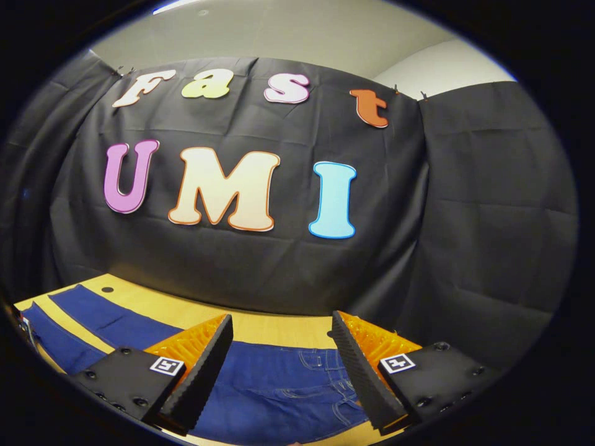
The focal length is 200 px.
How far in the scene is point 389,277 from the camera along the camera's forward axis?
2.341 ft

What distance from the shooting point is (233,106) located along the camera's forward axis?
56.2cm

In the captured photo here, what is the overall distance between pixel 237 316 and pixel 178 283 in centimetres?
23.6

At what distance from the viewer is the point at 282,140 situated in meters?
0.60

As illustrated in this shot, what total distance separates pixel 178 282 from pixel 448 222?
40.40 inches

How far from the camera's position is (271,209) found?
1.924ft

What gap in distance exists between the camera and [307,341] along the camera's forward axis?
47.2cm

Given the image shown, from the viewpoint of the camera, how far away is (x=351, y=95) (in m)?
0.67

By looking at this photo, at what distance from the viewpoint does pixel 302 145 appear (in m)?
0.61

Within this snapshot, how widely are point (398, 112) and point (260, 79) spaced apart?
25.78 inches

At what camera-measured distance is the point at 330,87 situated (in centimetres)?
65.0

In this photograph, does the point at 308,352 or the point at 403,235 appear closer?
the point at 308,352

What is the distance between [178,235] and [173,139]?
14.75 inches

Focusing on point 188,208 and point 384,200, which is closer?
point 188,208

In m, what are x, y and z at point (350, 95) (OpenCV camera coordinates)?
(0.244, -0.633, 0.668)

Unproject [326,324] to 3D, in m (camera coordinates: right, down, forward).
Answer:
(0.108, 0.395, 0.594)
